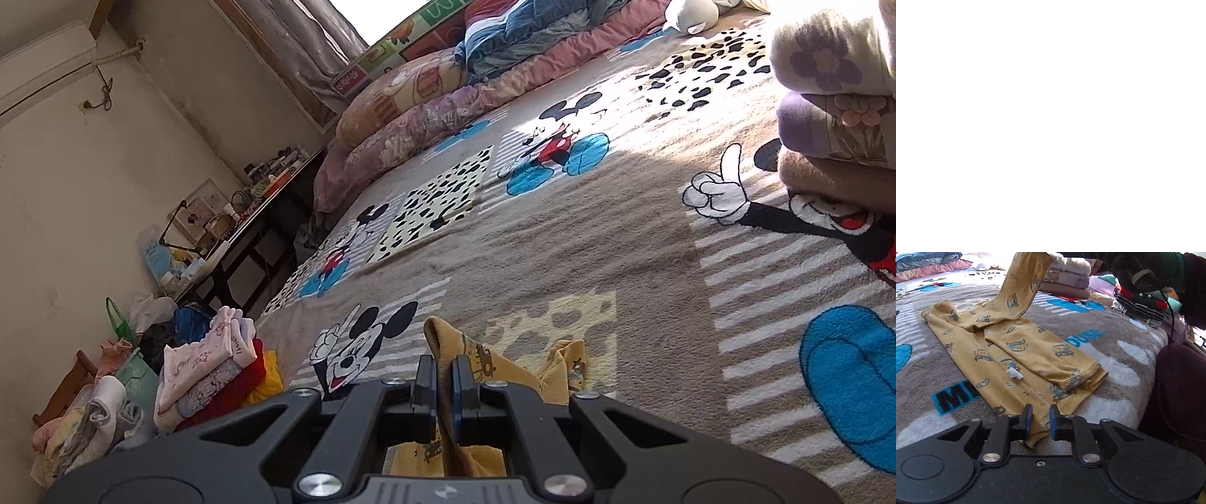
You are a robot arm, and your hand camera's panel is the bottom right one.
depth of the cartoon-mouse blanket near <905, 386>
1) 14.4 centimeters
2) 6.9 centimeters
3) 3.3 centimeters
1)
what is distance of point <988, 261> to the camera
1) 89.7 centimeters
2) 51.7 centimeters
1)
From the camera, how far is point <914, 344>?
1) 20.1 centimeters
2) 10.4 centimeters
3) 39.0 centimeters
1)
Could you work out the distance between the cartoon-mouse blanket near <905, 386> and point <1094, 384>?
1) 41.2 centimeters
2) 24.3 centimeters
2)
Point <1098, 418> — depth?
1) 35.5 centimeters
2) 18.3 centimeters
2)
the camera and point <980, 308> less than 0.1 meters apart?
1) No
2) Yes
1)
